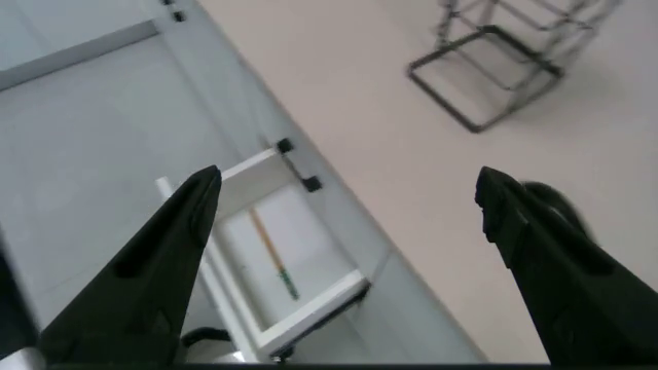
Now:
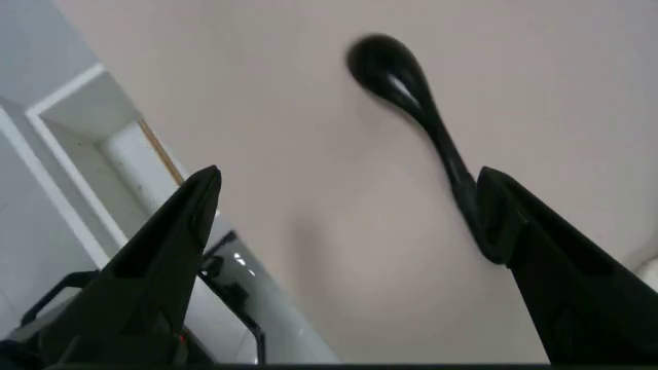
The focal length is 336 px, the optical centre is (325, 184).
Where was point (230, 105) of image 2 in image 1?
[426, 214]
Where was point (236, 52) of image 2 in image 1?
[426, 178]
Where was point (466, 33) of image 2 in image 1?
[585, 182]
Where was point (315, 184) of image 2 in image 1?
[493, 279]
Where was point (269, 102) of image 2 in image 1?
[453, 215]
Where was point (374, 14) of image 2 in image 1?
[518, 163]
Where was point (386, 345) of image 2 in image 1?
out of view
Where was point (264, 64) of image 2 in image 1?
[446, 188]
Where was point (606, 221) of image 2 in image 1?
out of view
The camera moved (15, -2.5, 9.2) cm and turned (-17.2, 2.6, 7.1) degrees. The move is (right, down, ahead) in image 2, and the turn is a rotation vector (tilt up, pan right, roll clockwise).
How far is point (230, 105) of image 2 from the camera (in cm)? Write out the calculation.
Same point in image 1: (426, 214)
Lens distortion: small
Without the rotation = (426, 214) rotated by (17.2, -2.6, -7.1) degrees = (408, 100)
Disparity in x = 408 - 230 = 178 px
Pixels from centre = 408 - 325 = 83 px
Depth = (focal length × move right - pixels from centre × move ahead) / disparity = (336 × 15 - 83 × 9.2) / 178 = (5040 - 763.6) / 178 = 4276.4 / 178 = 24.0 cm
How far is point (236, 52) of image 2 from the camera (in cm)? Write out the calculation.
Same point in image 1: (426, 178)
Lens distortion: small
Without the rotation = (426, 178) rotated by (17.2, -2.6, -7.1) degrees = (407, 62)
Disparity in x = 407 - 236 = 171 px
Pixels from centre = 407 - 325 = 82 px
Depth = (focal length × move right - pixels from centre × move ahead) / disparity = (336 × 15 - 82 × 9.2) / 171 = (5040 - 754.4) / 171 = 4285.6 / 171 = 25.1 cm
